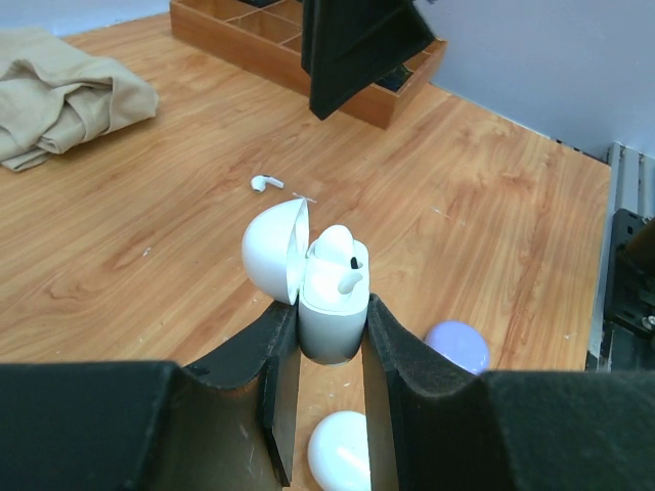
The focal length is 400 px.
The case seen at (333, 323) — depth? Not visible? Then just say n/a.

Around 10.9 centimeters.

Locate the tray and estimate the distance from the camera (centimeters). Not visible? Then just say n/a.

(247, 45), 53.2 centimeters

